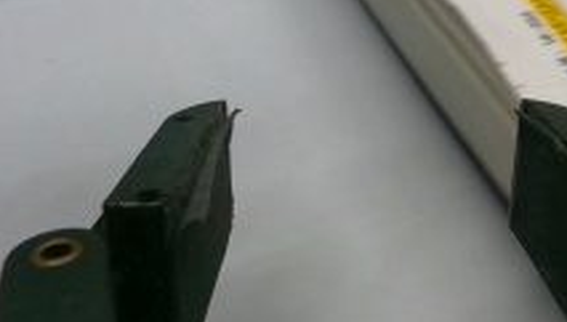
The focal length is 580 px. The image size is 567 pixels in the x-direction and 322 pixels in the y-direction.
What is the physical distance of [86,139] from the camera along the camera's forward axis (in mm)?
143

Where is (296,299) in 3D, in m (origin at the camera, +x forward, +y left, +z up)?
(0.128, -0.003, -0.030)

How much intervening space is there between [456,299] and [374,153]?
0.144 ft

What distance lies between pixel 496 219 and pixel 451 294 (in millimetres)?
28

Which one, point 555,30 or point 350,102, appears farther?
point 350,102

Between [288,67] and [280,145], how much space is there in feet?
0.099

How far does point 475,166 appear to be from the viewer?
0.532 feet

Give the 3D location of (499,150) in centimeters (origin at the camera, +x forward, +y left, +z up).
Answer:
(14.6, -5.6, 0.3)

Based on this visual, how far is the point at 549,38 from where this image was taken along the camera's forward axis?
0.475 feet

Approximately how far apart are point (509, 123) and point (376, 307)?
5.5cm

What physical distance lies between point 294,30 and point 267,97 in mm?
32

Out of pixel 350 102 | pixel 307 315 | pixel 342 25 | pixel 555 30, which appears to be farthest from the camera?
pixel 342 25

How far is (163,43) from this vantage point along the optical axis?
6.61 inches

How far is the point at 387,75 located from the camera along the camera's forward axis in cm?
17.8

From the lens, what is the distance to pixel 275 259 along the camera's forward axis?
5.24 inches

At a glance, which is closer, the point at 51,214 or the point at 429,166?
the point at 51,214

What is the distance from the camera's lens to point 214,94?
0.160 metres

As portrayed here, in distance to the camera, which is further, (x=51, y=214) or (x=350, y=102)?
(x=350, y=102)

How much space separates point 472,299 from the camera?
137mm

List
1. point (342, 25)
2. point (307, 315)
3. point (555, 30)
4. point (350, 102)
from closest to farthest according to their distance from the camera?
1. point (307, 315)
2. point (555, 30)
3. point (350, 102)
4. point (342, 25)

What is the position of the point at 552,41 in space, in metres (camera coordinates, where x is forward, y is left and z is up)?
(0.144, -0.071, 0.031)

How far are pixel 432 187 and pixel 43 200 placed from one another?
0.095m

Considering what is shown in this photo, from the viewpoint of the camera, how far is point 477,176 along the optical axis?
0.160m
